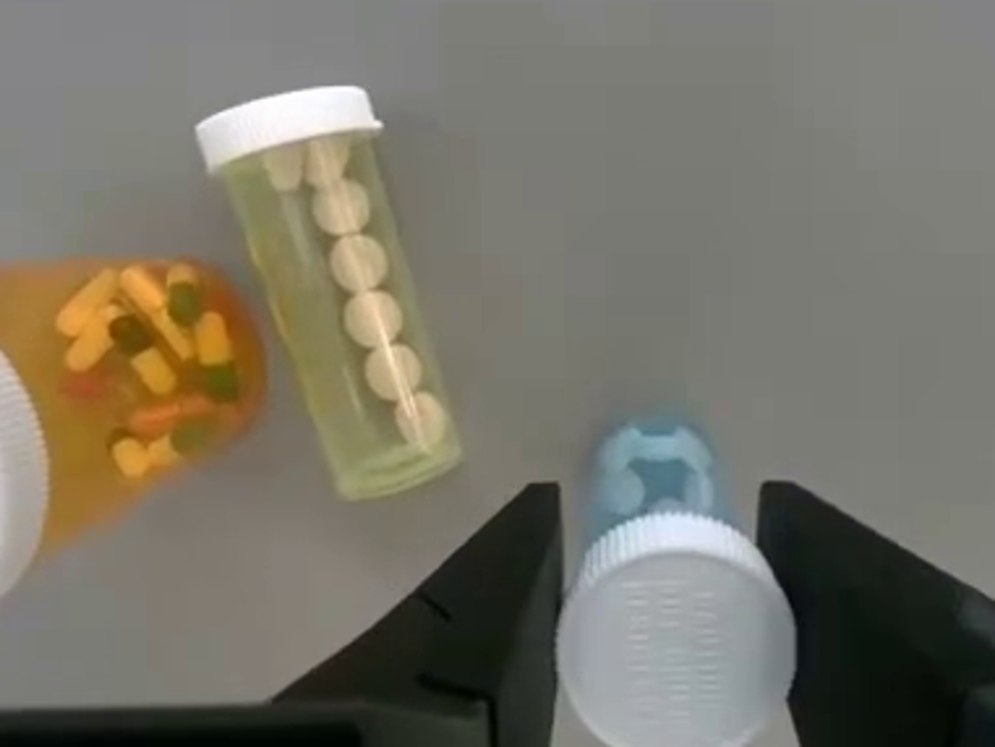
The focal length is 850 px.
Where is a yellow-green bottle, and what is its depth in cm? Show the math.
Pixel: (288, 142)
Edges: (275, 98), (429, 479)
Size in the image = sqrt((429 - 275)^2 + (479 - 98)^2) = 411 px
Physical size ≈ 6.2 cm
Depth = focal length * physical size / size in the image = 850 * 6.2 / 411 = 12.8 cm
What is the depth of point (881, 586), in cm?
7.7
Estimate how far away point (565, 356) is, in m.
0.149
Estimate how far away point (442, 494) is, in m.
0.157
